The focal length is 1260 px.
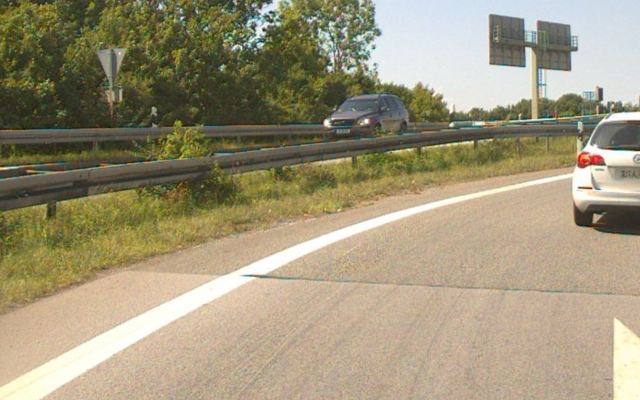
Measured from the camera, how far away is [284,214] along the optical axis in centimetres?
1685

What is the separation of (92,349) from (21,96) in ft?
86.7

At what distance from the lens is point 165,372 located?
23.7ft

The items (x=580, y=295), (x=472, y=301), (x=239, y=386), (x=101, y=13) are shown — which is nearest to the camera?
(x=239, y=386)

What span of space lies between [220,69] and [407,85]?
93.8 ft

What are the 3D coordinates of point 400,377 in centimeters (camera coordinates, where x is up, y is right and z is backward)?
(-95, 46, -721)

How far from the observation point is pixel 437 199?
65.1ft

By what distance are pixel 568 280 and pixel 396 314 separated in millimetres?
2595

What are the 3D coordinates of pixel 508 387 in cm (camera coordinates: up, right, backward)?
(-100, 105, -706)

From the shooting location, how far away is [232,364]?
296 inches

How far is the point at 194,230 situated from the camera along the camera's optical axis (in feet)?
46.1

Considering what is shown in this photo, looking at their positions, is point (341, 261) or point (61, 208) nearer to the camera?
point (341, 261)

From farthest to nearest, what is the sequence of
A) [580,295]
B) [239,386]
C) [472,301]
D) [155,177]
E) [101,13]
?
[101,13], [155,177], [580,295], [472,301], [239,386]

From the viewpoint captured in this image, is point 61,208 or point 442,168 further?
point 442,168

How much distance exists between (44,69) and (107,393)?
29.0 metres

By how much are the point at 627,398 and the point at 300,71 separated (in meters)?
42.9

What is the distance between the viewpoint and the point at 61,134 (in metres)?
32.1

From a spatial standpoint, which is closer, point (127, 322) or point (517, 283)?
point (127, 322)

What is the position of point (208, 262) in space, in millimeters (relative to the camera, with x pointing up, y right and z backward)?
(-565, -1060, -12139)

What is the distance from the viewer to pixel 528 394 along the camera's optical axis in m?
6.94

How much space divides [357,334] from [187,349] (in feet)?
4.13

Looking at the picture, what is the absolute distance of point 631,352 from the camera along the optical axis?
810 centimetres

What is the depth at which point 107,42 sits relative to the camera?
133 ft
